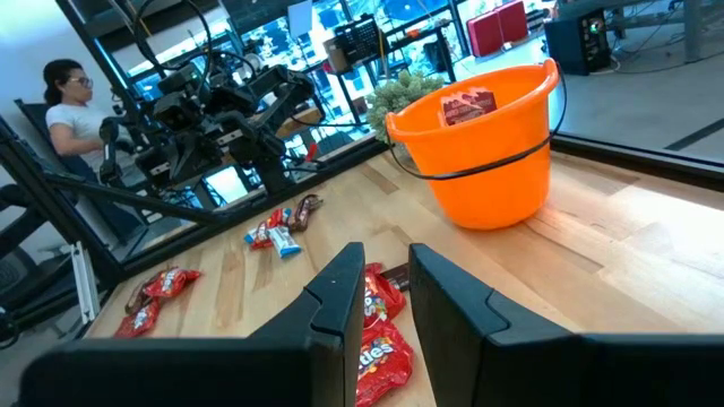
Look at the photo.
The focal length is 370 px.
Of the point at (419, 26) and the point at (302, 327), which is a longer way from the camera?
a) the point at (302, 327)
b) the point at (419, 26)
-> b) the point at (419, 26)
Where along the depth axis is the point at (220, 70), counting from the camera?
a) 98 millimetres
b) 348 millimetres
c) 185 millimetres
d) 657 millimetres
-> d) 657 millimetres
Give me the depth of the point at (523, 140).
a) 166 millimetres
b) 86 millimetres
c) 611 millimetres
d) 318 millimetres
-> d) 318 millimetres
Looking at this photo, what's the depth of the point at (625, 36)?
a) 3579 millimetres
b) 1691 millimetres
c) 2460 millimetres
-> a) 3579 millimetres
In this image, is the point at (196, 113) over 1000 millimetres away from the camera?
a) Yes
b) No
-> b) No
